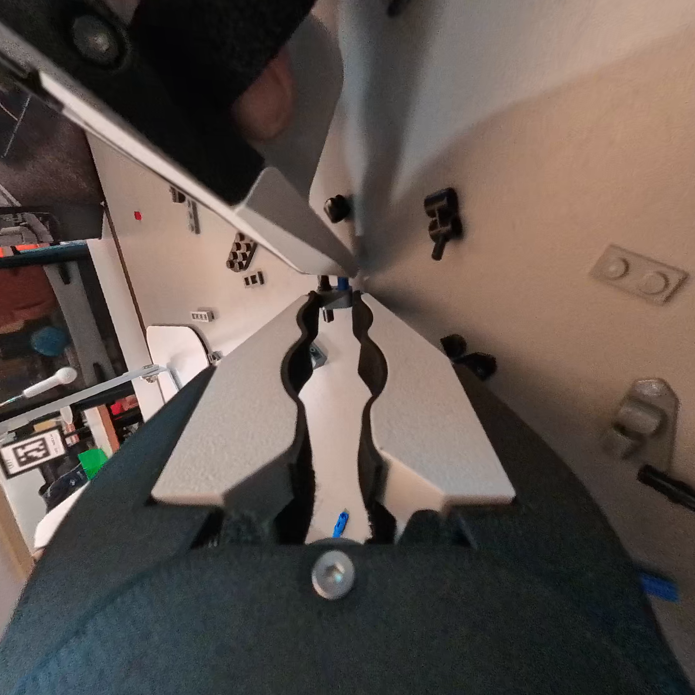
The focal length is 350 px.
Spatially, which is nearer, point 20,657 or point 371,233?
point 20,657

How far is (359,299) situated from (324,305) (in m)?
0.021

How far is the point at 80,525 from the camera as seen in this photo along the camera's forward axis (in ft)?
0.193

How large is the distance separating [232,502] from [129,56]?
78 mm

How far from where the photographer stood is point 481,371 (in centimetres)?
12.0

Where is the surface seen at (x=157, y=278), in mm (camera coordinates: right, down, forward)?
(-185, -68, 331)

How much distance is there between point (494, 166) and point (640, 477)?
93 millimetres

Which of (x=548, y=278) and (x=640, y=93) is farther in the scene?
(x=548, y=278)

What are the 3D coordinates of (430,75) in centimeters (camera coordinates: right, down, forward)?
(2.5, -8.3, 10.4)

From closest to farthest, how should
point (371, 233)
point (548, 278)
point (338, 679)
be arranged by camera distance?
1. point (338, 679)
2. point (548, 278)
3. point (371, 233)

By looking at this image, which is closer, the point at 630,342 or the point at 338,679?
the point at 338,679

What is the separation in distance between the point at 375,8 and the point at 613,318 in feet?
0.391

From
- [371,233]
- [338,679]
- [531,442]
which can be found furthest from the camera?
[371,233]

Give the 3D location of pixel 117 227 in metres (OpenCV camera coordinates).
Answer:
(-0.254, -0.133, 0.373)

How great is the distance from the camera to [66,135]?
0.351 meters

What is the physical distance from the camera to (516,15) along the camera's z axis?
8.5 centimetres

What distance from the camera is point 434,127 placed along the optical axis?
0.108 meters

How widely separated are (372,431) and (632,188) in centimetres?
8.2

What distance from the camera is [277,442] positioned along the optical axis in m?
0.073

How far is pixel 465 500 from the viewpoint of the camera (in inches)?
2.55

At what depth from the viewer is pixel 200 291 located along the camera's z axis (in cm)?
26.9

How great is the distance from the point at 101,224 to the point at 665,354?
518mm

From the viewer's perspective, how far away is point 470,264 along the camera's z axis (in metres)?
0.114
